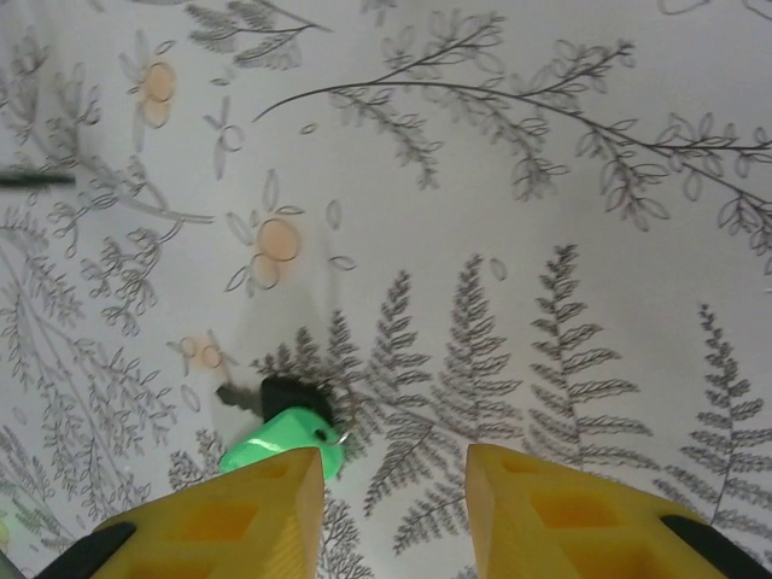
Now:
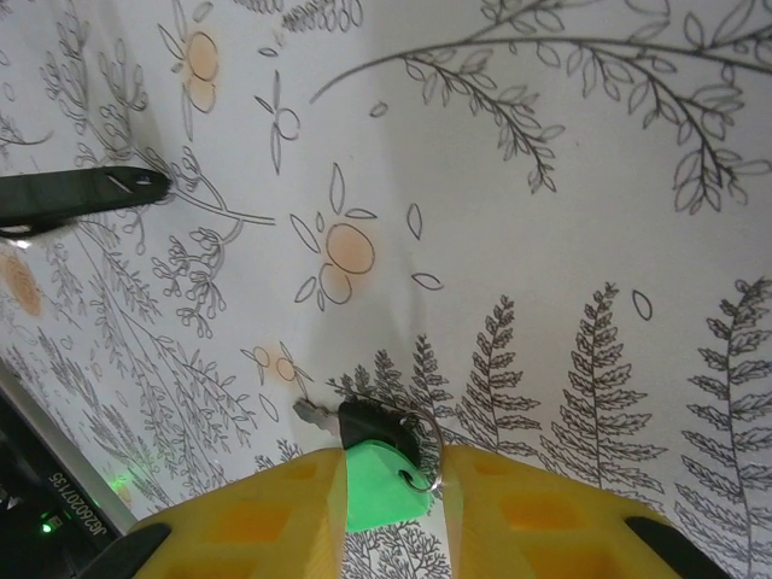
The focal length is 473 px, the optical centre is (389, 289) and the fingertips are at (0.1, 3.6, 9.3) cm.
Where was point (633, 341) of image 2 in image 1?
[494, 298]
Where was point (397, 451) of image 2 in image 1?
[313, 412]
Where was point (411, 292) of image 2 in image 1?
[329, 273]
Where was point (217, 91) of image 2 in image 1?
[170, 110]
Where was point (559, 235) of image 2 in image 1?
[440, 220]
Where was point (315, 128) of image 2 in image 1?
[256, 142]
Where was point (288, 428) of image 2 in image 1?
[209, 416]
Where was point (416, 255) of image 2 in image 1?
[335, 241]
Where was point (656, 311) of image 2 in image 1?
[508, 273]
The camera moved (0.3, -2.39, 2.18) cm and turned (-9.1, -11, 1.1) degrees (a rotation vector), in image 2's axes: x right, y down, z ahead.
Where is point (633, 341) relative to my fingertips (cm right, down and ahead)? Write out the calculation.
Same point in image 1: (494, 298)
Lens distortion: small
With the camera's turn undone = (494, 298) rotated by (9.1, 11, -1.1) degrees = (596, 217)
Disparity in y = 217 - 341 = -124 px
Pixels from centre = 217 - 289 = -72 px
Depth = (focal length × move down - pixels from centre × move ahead) / disparity = (473 × (-2.39) - (-72) × 2.18) / (-124) = (-1130.47 - (-156.96)) / (-124) = -973.51 / (-124) = 7.9 cm
Right of the camera = (x - centre x) × depth / focal length = (633 - 389) × 7.9 / 473 = 4.1 cm
Down from the camera = (y - centre y) × depth / focal length = (341 - 289) × 7.9 / 473 = 0.9 cm
From the fingertips = (right, down, depth) - fingertips = (4.1, 0.9, 7.9) - (0.1, 3.6, 9.3) = (4.0, -2.7, -1.4) cm
Between the fingers? no
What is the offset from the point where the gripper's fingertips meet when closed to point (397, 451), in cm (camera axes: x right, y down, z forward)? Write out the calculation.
Same point in image 1: (313, 412)
Lens distortion: small
With the camera's turn undone = (313, 412) rotated by (9.1, 11, -1.1) degrees = (407, 334)
Disparity in y = 334 - 451 = -117 px
Pixels from centre = 334 - 289 = 45 px
Depth = (focal length × move down - pixels from centre × move ahead) / disparity = (473 × (-2.39) - 45 × 2.18) / (-117) = (-1130.47 - 98.1) / (-117) = -1228.57 / (-117) = 10.5 cm
Right of the camera = (x - centre x) × depth / focal length = (397 - 389) × 10.5 / 473 = 0.2 cm
Down from the camera = (y - centre y) × depth / focal length = (451 - 289) × 10.5 / 473 = 3.6 cm
From the fingertips = (right, down, depth) - fingertips = (0.2, 3.6, 10.5) - (0.1, 3.6, 9.3) = (0.1, 0.0, 1.2) cm
Between the fingers? maybe
